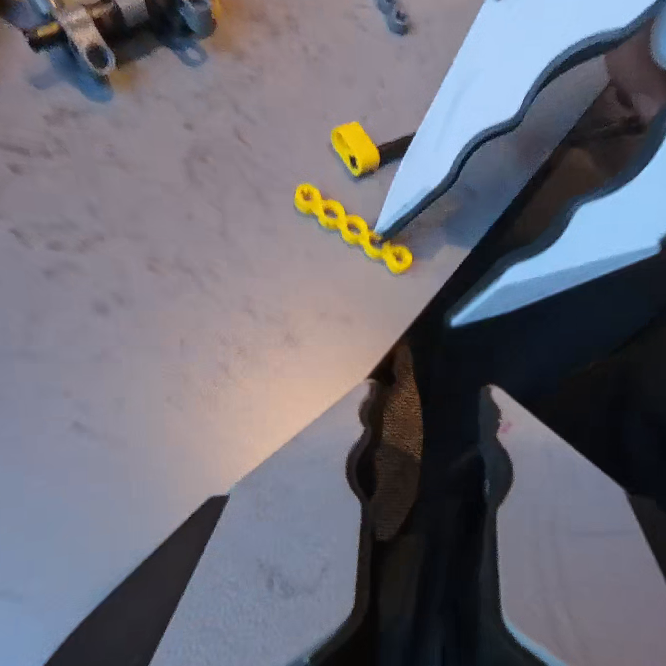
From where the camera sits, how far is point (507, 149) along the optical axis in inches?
8.28

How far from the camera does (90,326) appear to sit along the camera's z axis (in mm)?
151

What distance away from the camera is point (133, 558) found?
5.05 inches

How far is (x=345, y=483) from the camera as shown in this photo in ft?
0.31

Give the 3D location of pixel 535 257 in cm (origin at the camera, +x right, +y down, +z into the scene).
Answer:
(5.8, -2.1, 15.3)

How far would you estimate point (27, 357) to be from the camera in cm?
14.5

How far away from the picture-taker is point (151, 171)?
173 millimetres

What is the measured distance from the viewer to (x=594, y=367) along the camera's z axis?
24.8 cm

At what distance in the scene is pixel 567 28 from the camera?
13.9 centimetres

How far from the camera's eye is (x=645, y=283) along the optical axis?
324mm

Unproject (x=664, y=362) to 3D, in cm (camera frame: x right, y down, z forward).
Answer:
(13.5, 1.2, 20.1)

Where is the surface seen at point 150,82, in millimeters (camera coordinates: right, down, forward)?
(-49, -68, 186)
